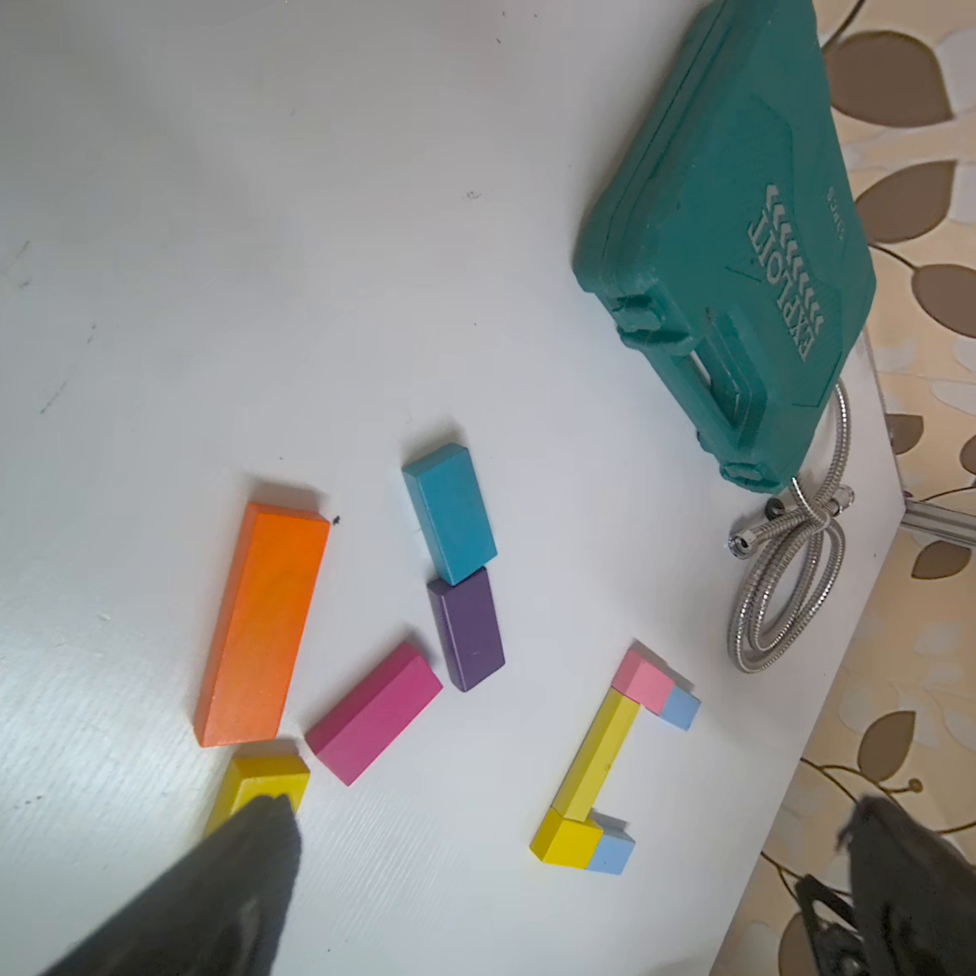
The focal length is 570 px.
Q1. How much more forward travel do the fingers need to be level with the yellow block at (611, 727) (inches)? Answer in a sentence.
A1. The forward offset of the yellow block at (611, 727) from the gripper's fingertips along the gripper's axis is 9.4 in.

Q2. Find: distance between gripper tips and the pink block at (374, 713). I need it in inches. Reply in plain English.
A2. Straight-line range from the fingertips to the pink block at (374, 713): 7.9 in.

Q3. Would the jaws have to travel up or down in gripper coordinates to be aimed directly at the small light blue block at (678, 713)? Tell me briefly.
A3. You'd move down.

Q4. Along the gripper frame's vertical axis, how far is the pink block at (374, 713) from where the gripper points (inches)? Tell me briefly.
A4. Shift 4.5 in down.

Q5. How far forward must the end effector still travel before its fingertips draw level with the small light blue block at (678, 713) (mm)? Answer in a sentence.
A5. In the gripper's forward direction, the gap from the tips to the small light blue block at (678, 713) measures 287 mm.

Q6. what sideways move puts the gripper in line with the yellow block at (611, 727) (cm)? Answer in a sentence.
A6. The lateral move that lines the hand up with the yellow block at (611, 727) is 2.7 cm right.

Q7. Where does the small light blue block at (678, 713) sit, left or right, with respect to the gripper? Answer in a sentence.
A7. Aligning the TCP with the small light blue block at (678, 713) requires a shift to the right.

